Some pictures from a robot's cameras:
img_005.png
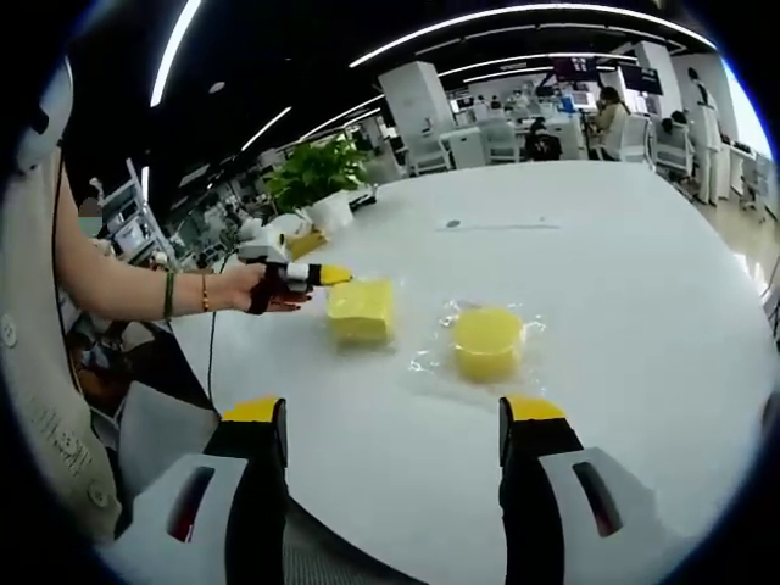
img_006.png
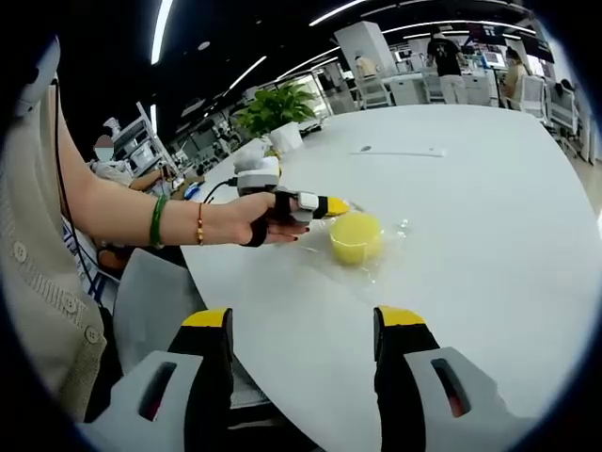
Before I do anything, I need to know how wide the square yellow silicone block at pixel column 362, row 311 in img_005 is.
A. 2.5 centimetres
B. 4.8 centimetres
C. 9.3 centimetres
C.

